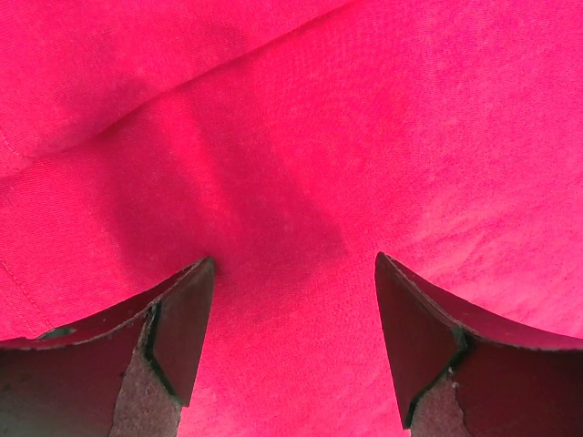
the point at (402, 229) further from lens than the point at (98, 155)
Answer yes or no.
Yes

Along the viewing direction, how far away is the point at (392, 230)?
163 mm

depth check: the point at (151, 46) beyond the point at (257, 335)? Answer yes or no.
No

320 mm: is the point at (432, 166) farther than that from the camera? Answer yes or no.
No

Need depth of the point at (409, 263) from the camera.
170 mm

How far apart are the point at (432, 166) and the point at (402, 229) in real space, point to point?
31 mm

